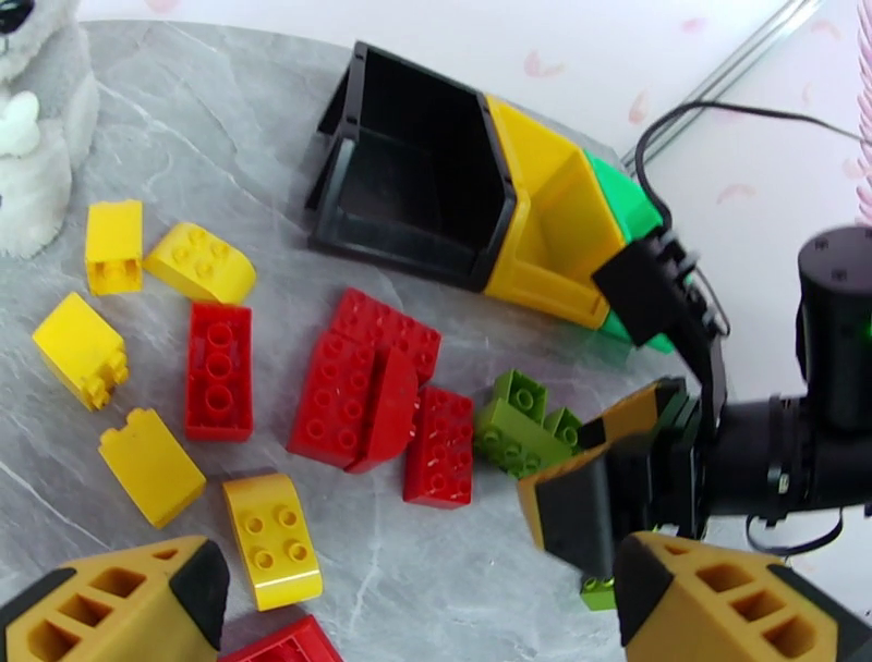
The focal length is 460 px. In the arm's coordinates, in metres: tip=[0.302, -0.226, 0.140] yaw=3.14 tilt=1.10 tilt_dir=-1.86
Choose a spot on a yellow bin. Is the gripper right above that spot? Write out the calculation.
Yellow bin: pixel (565, 233)
Where the gripper would land: (298, 572)
Error right in the image ≈ 0.206 m
Error up in the image ≈ 0.285 m
Image right, in the arm's axes = (cos(yaw), sin(yaw)) = (cos(3.14), sin(3.14)) = (-1.000, 0.002)
Image up, in the arm's axes = (-sin(yaw), cos(yaw)) = (-0.002, -1.000)
Move = error right · image right + error up · image up = 0.206 · (-1.000, 0.002) + 0.285 · (-0.002, -1.000) = (-0.207, -0.285) m
Target = tip + move = (0.302, -0.226) + (-0.207, -0.285) = (0.095, -0.511) m
Length of the move = √((-0.207)² + (-0.285)²) = 0.352 m
Lined up (within 0.02 m)? 0.352 ≥ 0.02, so no
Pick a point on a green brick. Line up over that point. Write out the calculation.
Green brick: pixel (522, 391)
Where the gripper would land: (298, 572)
Error right in the image ≈ 0.133 m
Error up in the image ≈ 0.116 m
Image right, in the arm's axes = (cos(yaw), sin(yaw)) = (cos(3.14), sin(3.14)) = (-1.000, 0.002)
Image up, in the arm's axes = (-sin(yaw), cos(yaw)) = (-0.002, -1.000)
Move = error right · image right + error up · image up = 0.133 · (-1.000, 0.002) + 0.116 · (-0.002, -1.000) = (-0.133, -0.116) m
Target = tip + move = (0.302, -0.226) + (-0.133, -0.116) = (0.169, -0.342) m
Length of the move = √((-0.133)² + (-0.116)²) = 0.176 m
Lined up already (within 0.02 m)? 0.176 ≥ 0.02, so no
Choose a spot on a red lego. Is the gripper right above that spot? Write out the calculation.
Red lego: pixel (219, 415)
Where the gripper would land: (298, 572)
Error right in the image ≈ -0.043 m
Error up in the image ≈ 0.065 m
Image right, in the arm's axes = (cos(yaw), sin(yaw)) = (cos(3.14), sin(3.14)) = (-1.000, 0.002)
Image up, in the arm's axes = (-sin(yaw), cos(yaw)) = (-0.002, -1.000)
Move = error right · image right + error up · image up = -0.043 · (-1.000, 0.002) + 0.065 · (-0.002, -1.000) = (0.043, -0.065) m
Target = tip + move = (0.302, -0.226) + (0.043, -0.065) = (0.345, -0.291) m
Length of the move = √(0.043² + (-0.065)²) = 0.078 m
Lined up (within 0.02 m)? 0.078 ≥ 0.02, so no
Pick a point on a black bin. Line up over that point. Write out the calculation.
Black bin: pixel (413, 194)
Where the gripper would land: (298, 572)
Error right in the image ≈ 0.062 m
Error up in the image ≈ 0.279 m
Image right, in the arm's axes = (cos(yaw), sin(yaw)) = (cos(3.14), sin(3.14)) = (-1.000, 0.002)
Image up, in the arm's axes = (-sin(yaw), cos(yaw)) = (-0.002, -1.000)
Move = error right · image right + error up · image up = 0.062 · (-1.000, 0.002) + 0.279 · (-0.002, -1.000) = (-0.063, -0.279) m
Target = tip + move = (0.302, -0.226) + (-0.063, -0.279) = (0.239, -0.505) m
Length of the move = √((-0.063)² + (-0.279)²) = 0.286 m
Lined up already (within 0.02 m)? 0.286 ≥ 0.02, so no
